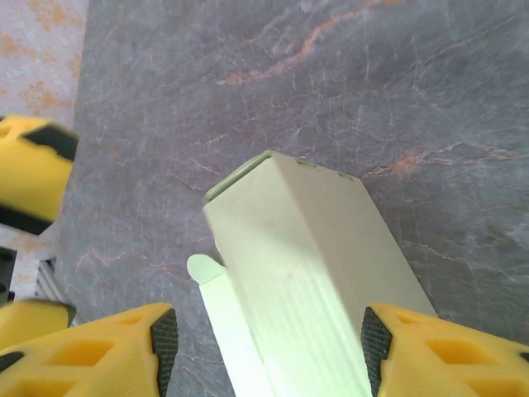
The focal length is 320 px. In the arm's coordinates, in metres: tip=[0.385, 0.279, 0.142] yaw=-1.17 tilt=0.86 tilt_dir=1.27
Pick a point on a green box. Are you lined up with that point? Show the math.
Green box: pixel (306, 265)
Going straight down, the gripper lands at: (308, 303)
Gap right in the picture ≈ -0.001 m
Gap up in the picture ≈ 0.012 m
Picture right, in the arm's axes = (cos(yaw), sin(yaw)) = (cos(-1.17), sin(-1.17)) = (0.390, -0.921)
Picture up, in the arm's axes = (-sin(yaw), cos(yaw)) = (0.921, 0.390)
Move = gap right × picture right + gap up × picture up = -0.001 × (0.390, -0.921) + 0.012 × (0.921, 0.390) = (0.011, 0.006) m
New position = tip + move = (0.385, 0.279) + (0.011, 0.006) = (0.396, 0.285) m
Distance to move = √(0.011² + 0.006²) = 0.013 m
Lined up (within 0.02 m)? 0.013 < 0.02, so yes
